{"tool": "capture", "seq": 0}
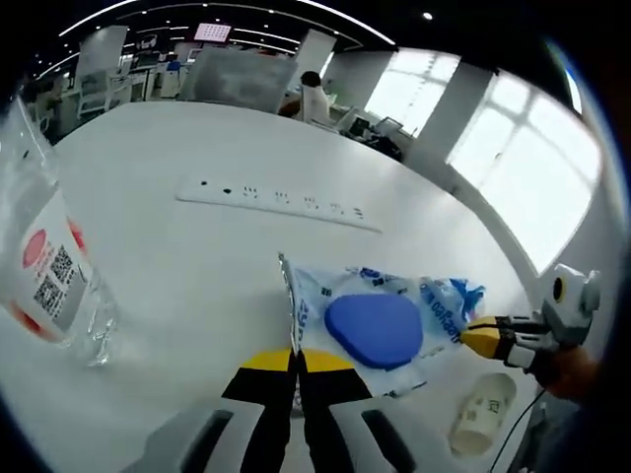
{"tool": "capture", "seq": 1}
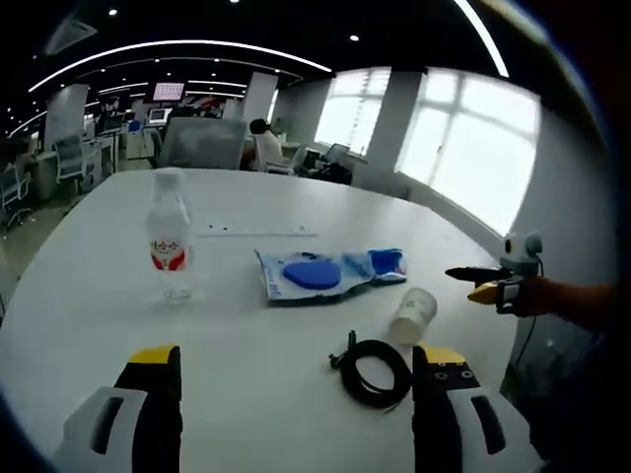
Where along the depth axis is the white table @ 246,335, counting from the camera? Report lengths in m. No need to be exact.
0.26 m

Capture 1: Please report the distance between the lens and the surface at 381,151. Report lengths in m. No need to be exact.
2.76 m

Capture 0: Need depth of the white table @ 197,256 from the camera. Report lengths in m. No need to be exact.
0.20 m

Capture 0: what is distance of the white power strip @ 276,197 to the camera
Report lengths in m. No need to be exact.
0.31 m

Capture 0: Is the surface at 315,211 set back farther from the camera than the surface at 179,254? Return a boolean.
True

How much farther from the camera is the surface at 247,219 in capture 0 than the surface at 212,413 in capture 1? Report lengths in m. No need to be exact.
0.10 m

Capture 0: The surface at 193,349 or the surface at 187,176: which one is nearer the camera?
The surface at 193,349

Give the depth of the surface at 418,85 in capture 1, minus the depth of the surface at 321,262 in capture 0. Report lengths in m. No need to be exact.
1.66 m

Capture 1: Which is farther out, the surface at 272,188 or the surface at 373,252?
The surface at 272,188

